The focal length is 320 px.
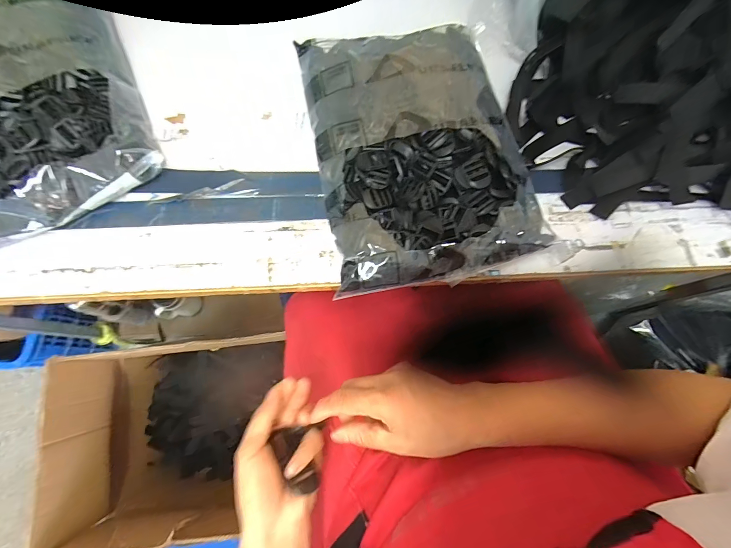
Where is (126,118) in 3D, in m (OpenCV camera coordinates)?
(-0.320, -0.209, 0.424)

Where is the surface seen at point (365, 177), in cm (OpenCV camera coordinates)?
(0.0, -12.5, 40.6)

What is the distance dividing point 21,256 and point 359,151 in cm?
45.0

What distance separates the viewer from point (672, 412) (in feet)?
0.900

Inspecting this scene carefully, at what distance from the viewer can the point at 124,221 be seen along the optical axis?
0.418 m

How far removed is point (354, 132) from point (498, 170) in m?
0.187

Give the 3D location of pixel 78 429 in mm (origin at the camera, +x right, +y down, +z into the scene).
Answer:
(-562, 305, 619)

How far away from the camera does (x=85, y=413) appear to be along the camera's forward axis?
2.084 ft

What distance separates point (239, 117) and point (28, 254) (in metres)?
0.325

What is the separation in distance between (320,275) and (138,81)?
0.419 meters

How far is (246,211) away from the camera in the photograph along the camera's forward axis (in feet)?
1.405

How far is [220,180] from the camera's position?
0.437m

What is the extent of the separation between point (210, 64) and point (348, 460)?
0.596 m

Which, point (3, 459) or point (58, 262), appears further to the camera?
point (3, 459)

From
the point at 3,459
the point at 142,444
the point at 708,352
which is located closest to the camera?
the point at 708,352

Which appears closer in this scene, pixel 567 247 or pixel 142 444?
pixel 567 247

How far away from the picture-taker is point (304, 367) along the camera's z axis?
42.8cm

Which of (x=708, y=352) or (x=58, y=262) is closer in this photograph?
(x=58, y=262)

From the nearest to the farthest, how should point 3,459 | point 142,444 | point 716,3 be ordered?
1. point 716,3
2. point 142,444
3. point 3,459

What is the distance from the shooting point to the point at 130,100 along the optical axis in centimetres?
43.8

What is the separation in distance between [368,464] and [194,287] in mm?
295

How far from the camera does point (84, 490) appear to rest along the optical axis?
61.6cm

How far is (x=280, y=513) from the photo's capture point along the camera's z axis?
0.271m
